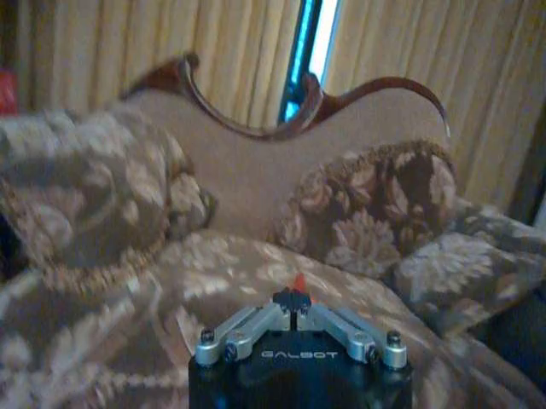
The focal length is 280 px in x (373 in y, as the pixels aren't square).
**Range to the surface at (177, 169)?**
110.6 centimetres

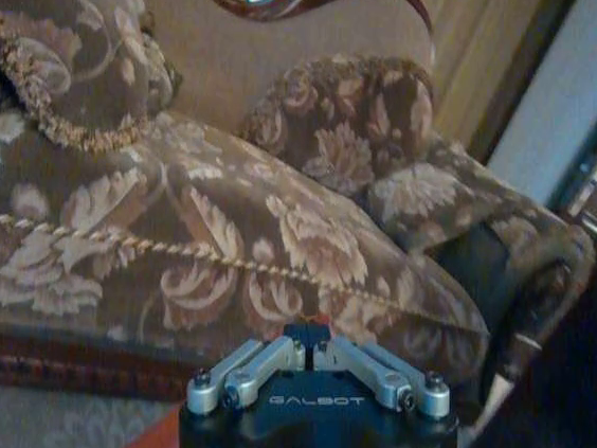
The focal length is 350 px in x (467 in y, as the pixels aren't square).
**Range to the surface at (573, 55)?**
221.3 centimetres

